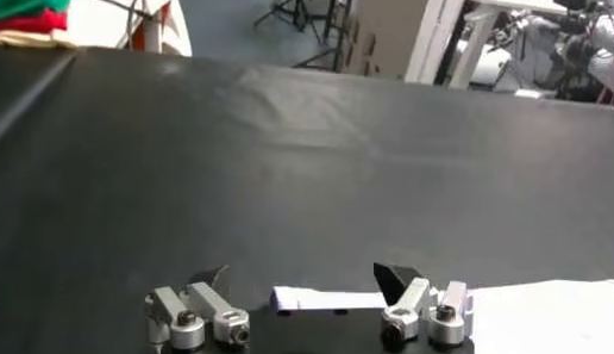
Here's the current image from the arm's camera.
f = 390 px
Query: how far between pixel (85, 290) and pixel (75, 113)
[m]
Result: It comes to 0.221 meters.
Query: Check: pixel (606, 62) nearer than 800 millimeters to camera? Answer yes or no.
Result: No.
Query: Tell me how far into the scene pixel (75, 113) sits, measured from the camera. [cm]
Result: I'd estimate 38.5 centimeters.
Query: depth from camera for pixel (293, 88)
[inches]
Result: Roughly 20.1 inches.
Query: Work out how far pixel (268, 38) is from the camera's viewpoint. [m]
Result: It's about 2.986 meters away.
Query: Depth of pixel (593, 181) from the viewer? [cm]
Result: I'd estimate 46.0 centimeters.
